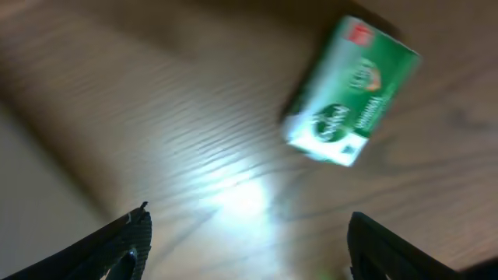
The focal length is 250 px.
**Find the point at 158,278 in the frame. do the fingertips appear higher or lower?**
higher

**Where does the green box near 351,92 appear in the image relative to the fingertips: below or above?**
above

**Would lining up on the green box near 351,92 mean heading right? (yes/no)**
yes

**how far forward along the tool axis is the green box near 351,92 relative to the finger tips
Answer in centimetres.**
9 centimetres

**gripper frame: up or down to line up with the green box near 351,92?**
up

